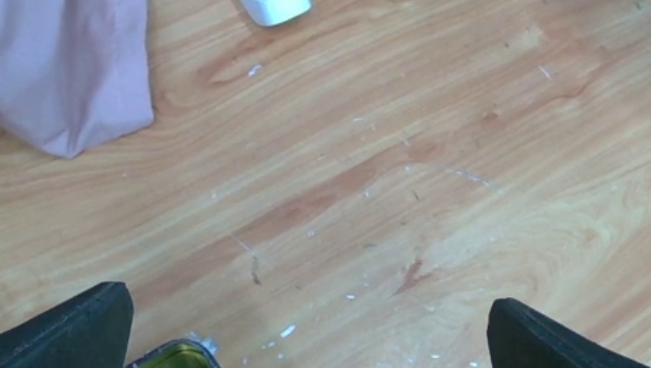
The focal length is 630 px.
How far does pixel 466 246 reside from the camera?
35.1 centimetres

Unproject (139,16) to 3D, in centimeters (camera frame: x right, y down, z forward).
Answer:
(-10.2, -9.1, 34.3)

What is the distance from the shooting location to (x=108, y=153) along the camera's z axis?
33.8 centimetres

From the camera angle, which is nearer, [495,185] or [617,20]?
[495,185]

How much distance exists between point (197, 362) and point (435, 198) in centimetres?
15.9

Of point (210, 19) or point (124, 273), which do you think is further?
point (210, 19)

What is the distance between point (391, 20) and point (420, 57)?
0.097 feet

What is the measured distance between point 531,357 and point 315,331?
0.703 feet

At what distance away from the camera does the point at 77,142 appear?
1.080 ft

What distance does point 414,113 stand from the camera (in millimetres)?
375

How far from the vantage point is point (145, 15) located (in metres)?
0.343

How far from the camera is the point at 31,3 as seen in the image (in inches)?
12.49

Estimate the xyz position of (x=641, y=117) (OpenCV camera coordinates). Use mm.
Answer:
(198, -41, 398)

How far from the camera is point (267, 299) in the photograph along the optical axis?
1.063 feet

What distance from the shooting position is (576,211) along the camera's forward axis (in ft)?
1.210

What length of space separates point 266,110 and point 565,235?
0.187m

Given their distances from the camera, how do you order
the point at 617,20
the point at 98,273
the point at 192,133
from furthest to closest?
the point at 617,20
the point at 192,133
the point at 98,273
